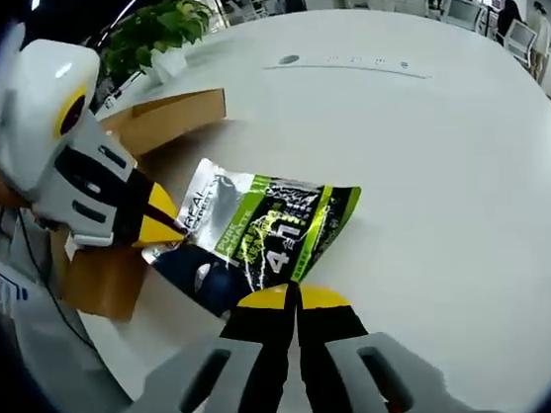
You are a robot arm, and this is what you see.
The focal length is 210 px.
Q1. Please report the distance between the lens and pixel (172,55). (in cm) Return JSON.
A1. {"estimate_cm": 47.4}

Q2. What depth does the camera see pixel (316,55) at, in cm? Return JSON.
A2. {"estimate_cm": 30.9}

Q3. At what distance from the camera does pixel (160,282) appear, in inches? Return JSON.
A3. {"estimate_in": 7.4}

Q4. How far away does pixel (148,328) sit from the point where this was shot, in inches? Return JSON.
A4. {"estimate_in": 6.5}

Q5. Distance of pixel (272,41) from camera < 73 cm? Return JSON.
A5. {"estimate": true}

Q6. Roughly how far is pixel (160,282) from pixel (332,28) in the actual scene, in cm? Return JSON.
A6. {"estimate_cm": 64.3}

